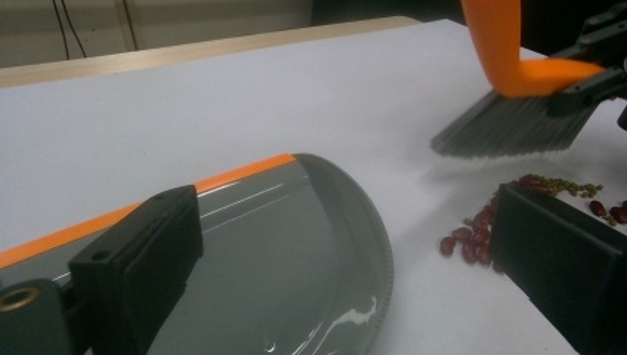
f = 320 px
Please report the distance between the lens and the surface at (271, 262). In centimetres, please. A rough figure will do. Don't use digits. Answer: eighteen centimetres
Report the depth value at the surface at (392, 139). In centimetres, please. A rough figure will do. Don't use digits. Answer: twenty-nine centimetres
Determine whether the surface at (536, 256) or the surface at (85, 67) is closer to the camera. Answer: the surface at (536, 256)
